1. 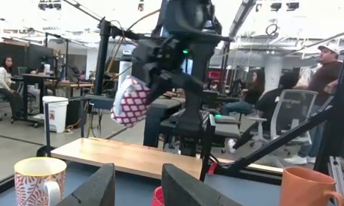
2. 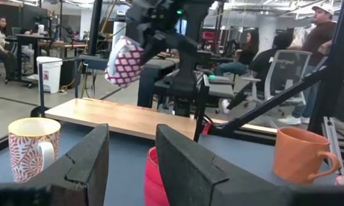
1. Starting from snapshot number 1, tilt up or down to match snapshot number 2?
down
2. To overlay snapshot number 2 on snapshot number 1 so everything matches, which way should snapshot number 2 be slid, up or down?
down
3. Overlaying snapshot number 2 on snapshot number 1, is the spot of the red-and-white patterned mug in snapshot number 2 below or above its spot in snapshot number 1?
above
